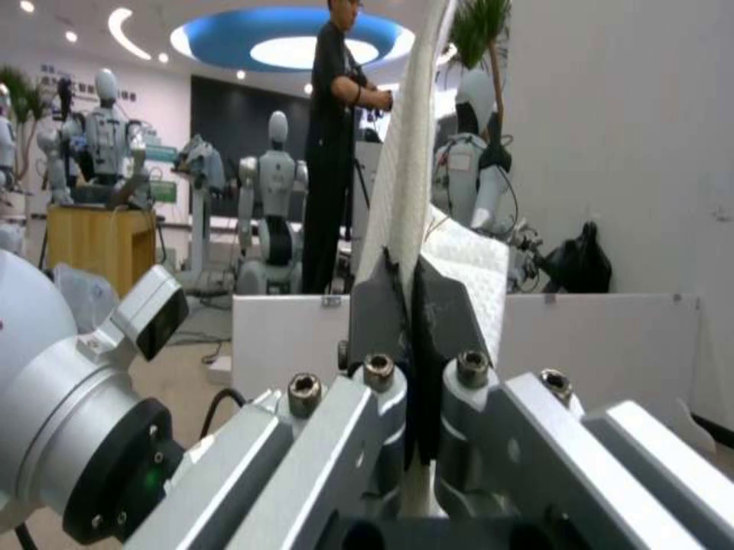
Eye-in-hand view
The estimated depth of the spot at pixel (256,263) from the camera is 269.4 centimeters.
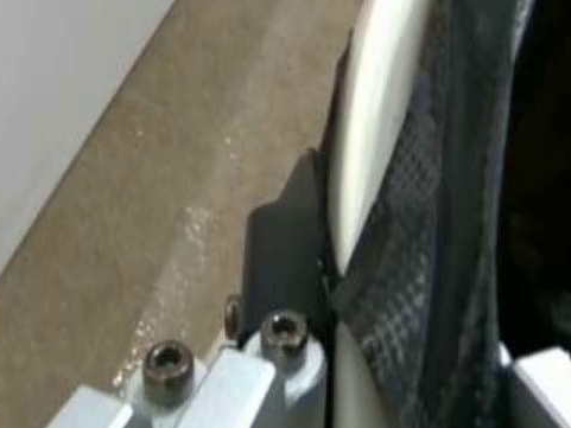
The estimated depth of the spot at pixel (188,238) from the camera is 67.9 centimeters.
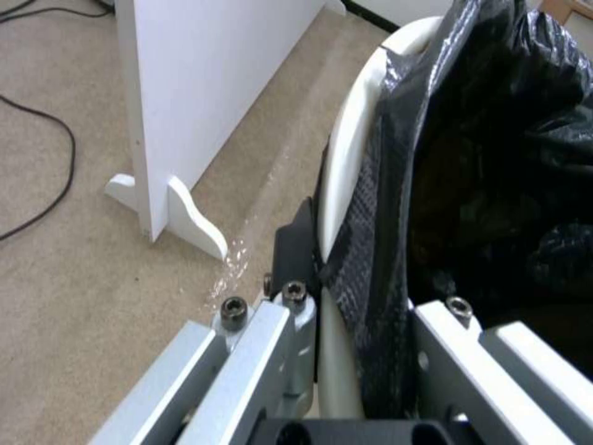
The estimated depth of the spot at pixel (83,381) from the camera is 46.9 centimeters.
